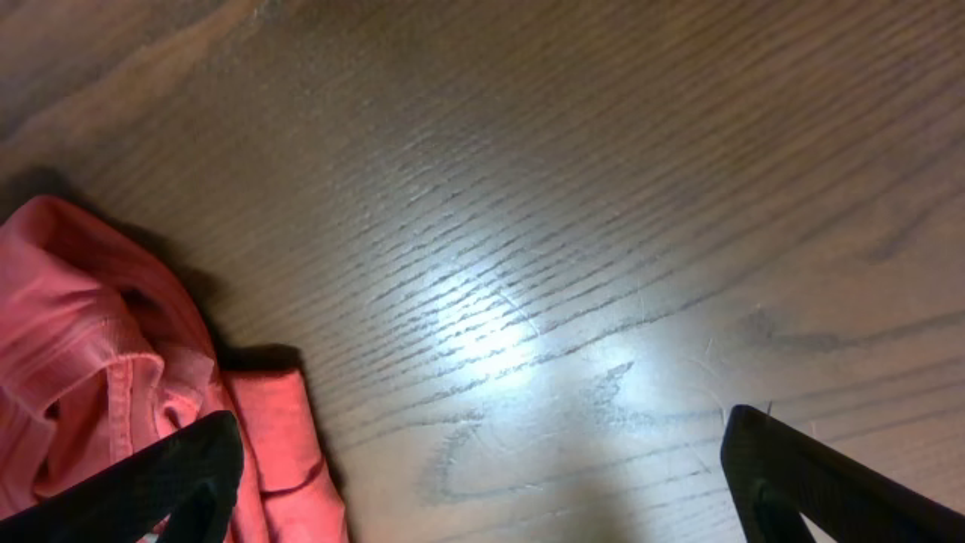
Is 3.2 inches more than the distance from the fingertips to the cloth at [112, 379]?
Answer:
no
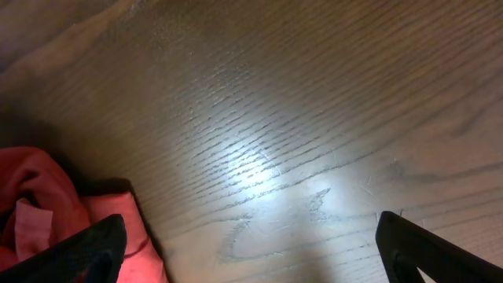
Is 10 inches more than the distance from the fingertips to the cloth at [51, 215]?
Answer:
yes
